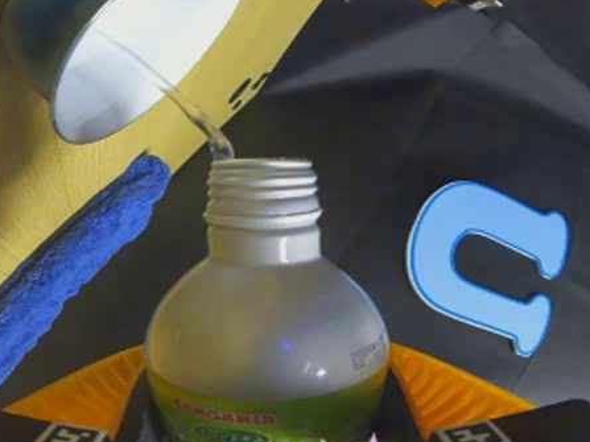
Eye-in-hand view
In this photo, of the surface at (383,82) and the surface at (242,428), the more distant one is the surface at (383,82).
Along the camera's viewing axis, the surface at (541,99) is 21.4 inches out.
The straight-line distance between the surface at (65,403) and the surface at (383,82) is 23.9 inches.
